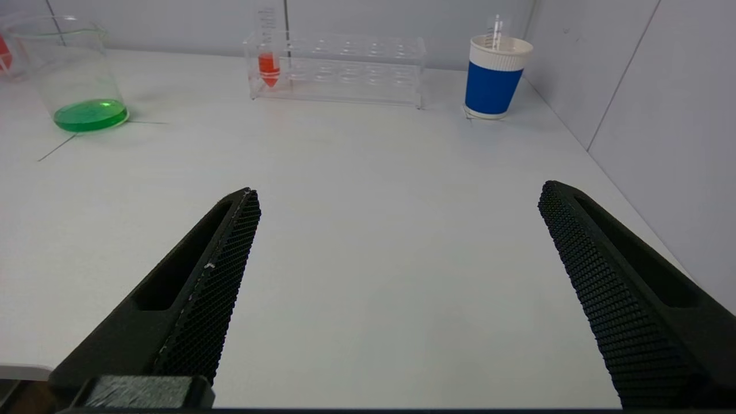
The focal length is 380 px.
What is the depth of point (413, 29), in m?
0.63
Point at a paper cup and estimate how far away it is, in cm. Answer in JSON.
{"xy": [497, 65], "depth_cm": 45.0}
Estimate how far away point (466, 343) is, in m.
0.24
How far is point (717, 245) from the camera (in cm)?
28.0
